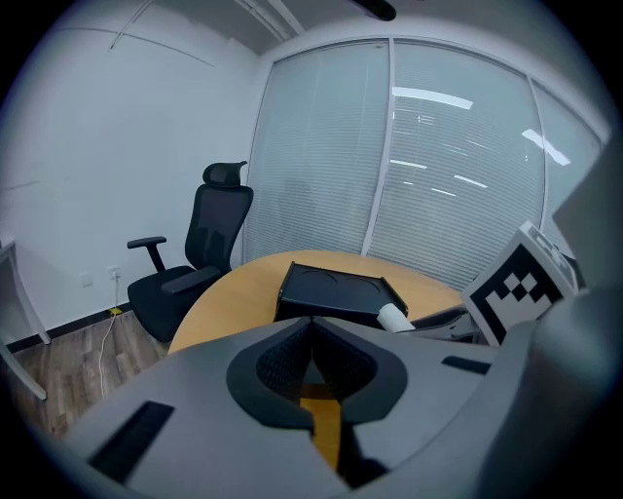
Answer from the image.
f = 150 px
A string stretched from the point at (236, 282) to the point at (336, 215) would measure 68.3 cm.
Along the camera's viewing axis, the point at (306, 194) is 93.7 cm out.
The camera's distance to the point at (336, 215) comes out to 87.0 cm.
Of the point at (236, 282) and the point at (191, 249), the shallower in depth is the point at (236, 282).
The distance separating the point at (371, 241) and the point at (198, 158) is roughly 139.6 cm.
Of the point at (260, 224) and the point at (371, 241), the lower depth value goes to the point at (371, 241).
